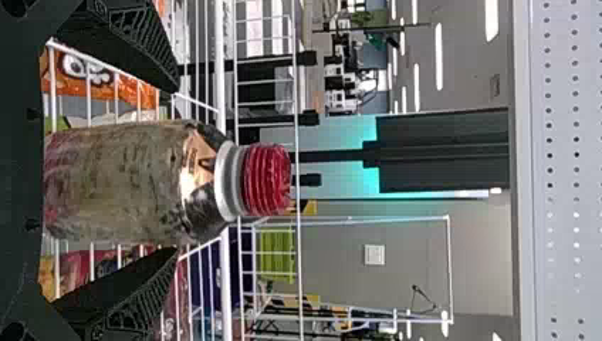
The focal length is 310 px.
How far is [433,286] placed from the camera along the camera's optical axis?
1.807 m

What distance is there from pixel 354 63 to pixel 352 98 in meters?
0.978

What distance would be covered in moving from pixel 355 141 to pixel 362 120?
0.141 m

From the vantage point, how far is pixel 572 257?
322mm

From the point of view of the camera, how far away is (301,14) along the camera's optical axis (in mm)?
5794

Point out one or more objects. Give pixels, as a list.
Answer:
- red-capped bottle [142, 182]

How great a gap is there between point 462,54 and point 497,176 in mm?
3932

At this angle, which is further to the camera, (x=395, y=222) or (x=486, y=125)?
(x=395, y=222)

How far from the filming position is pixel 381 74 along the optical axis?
8365 mm

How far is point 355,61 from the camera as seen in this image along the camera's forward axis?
843.6 centimetres

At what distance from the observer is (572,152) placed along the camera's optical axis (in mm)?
320

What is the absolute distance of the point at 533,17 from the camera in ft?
1.063

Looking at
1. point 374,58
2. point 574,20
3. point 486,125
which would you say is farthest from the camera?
point 374,58

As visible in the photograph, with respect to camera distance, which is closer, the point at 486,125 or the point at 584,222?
the point at 584,222

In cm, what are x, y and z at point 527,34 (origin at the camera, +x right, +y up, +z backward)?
(24.2, 14.4, -32.5)

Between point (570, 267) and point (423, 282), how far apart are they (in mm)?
1667

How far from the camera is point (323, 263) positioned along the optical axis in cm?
196.8

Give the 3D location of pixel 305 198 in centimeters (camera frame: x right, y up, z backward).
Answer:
(3.1, -18.9, -201.6)
